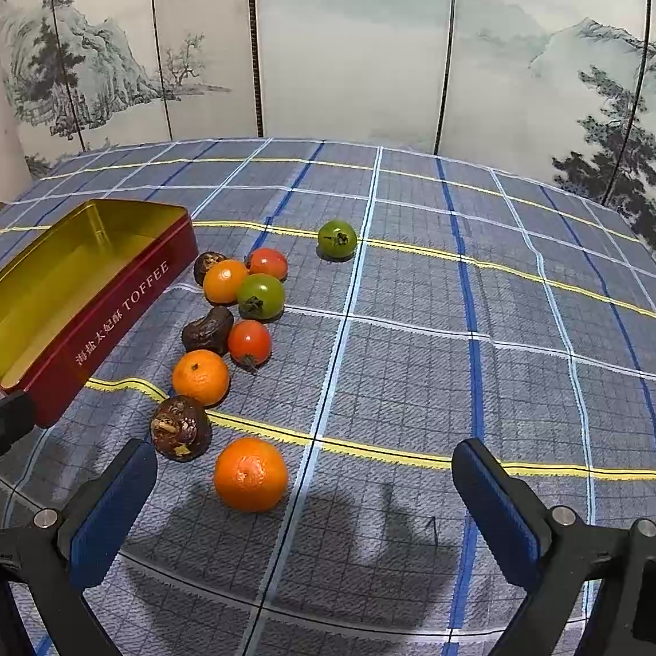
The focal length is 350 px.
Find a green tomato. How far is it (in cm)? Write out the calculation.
Pixel: (260, 295)
Opposite edges: (237, 296), (284, 296)
Span in the image = 284 - 237 = 47 px
True span ~ 3.6 cm
Depth = focal length * true span / span in the image = 350 * 3.6 / 47 = 26.8 cm
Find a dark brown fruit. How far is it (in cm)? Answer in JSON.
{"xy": [181, 429], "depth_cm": 19.1}
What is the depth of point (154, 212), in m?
0.329
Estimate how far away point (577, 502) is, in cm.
16.6
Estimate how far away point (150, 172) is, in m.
0.516
